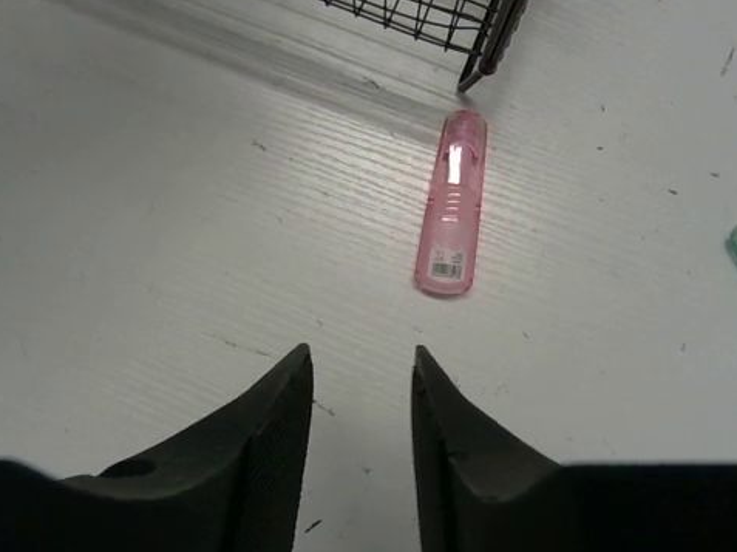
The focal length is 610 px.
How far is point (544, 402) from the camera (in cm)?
28.5
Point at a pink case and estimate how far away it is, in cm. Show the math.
Position in the image: (450, 234)
Endpoints: (442, 294), (462, 111)
Size in the image = √((462 − 442)² + (294 − 111)²) = 184 px
Real size ≈ 8.5 cm
Depth = focal length × real size / size in the image = 610 × 8.5 / 184 = 28.2 cm
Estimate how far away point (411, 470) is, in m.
0.28
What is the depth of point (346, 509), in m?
0.28
